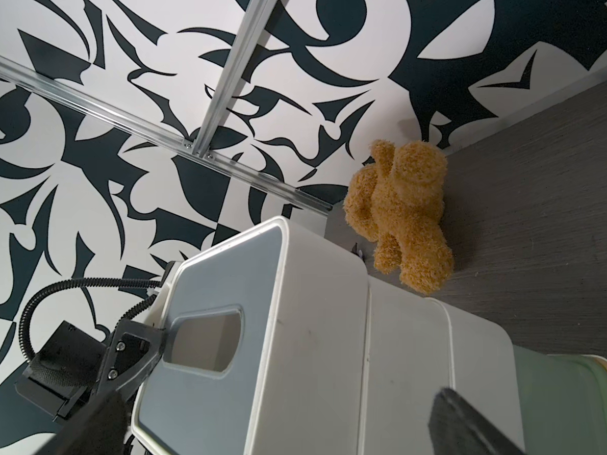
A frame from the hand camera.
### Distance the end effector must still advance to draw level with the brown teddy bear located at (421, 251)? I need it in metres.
0.348 m

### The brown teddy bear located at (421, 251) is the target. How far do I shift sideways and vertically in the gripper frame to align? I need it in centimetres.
right 19.3 cm, down 17.9 cm

